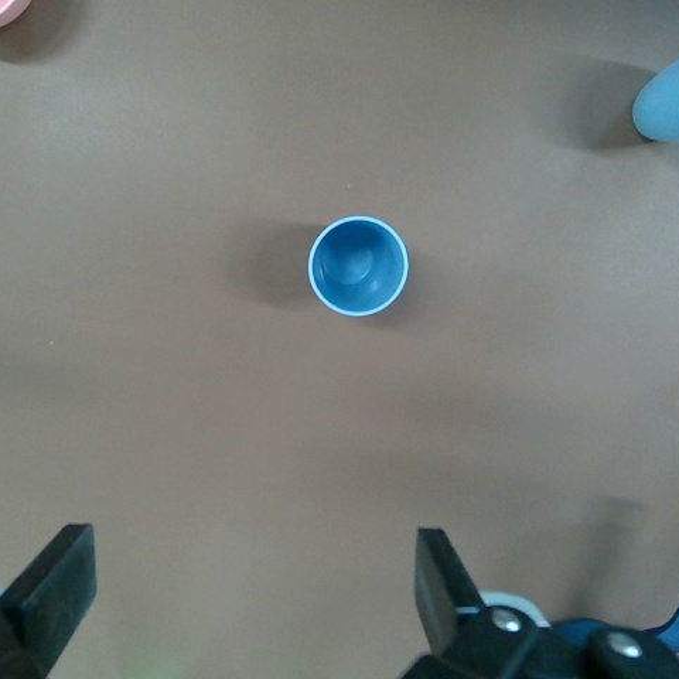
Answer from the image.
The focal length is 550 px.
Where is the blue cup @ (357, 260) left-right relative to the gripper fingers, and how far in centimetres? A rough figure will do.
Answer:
right by 7
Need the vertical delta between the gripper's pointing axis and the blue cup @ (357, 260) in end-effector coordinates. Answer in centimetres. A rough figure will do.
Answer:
up by 9
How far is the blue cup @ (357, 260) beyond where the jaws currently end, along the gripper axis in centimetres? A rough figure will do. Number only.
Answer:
38
